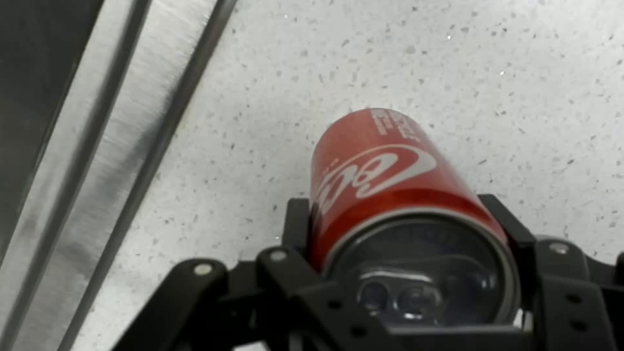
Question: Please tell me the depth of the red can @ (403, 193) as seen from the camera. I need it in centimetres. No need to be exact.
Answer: 13 cm

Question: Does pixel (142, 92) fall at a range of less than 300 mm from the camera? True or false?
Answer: true

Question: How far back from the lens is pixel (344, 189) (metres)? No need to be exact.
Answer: 0.15 m

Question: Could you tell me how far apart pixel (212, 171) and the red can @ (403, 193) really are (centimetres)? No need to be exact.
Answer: 12 cm

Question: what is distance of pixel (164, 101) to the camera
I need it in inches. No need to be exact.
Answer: 8 in

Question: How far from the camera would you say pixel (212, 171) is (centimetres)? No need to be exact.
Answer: 23 cm

